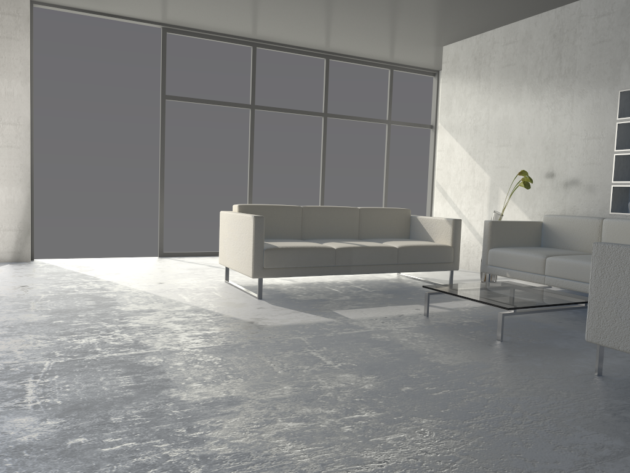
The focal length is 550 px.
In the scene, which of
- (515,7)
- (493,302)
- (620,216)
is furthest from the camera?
(515,7)

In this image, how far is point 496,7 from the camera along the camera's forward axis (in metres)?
4.93

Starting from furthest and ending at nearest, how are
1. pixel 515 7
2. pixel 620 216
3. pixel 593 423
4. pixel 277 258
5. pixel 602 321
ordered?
pixel 515 7 → pixel 620 216 → pixel 277 258 → pixel 602 321 → pixel 593 423

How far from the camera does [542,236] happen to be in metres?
4.75

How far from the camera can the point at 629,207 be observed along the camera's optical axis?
4.38 metres

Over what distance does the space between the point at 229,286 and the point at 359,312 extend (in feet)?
4.18

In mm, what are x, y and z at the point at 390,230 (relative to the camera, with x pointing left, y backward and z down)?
(-700, -5025, -54)

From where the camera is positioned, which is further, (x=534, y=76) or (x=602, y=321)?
(x=534, y=76)

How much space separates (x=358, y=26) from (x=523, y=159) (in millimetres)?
2144

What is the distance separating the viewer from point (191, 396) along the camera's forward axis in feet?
6.56

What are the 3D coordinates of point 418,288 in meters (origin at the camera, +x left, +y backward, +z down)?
(-0.87, -4.58, 0.44)

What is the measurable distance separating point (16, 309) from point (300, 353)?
1868mm

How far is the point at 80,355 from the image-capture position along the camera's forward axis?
7.99 feet

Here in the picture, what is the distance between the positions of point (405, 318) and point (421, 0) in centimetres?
298

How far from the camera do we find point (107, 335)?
2775 mm

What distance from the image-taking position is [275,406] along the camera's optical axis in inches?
76.5

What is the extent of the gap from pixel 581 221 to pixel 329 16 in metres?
3.01

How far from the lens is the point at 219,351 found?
257 centimetres

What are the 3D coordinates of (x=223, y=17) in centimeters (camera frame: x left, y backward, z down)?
(93, -551, -221)

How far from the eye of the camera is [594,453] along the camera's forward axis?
5.46ft

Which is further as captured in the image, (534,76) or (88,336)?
(534,76)

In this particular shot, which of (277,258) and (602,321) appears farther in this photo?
(277,258)

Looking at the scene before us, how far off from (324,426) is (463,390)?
0.68 m
